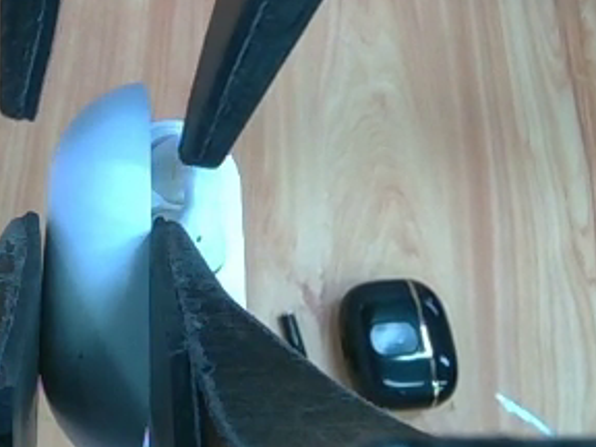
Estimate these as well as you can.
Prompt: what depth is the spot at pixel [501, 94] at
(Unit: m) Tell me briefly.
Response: Maybe 0.471 m.

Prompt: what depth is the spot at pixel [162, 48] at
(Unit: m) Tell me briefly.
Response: Maybe 0.425 m.

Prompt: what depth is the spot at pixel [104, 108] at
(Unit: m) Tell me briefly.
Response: Maybe 0.143 m.

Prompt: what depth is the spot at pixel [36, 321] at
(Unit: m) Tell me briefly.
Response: Maybe 0.097 m.

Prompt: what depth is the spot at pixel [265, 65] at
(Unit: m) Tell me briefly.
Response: Maybe 0.127 m.

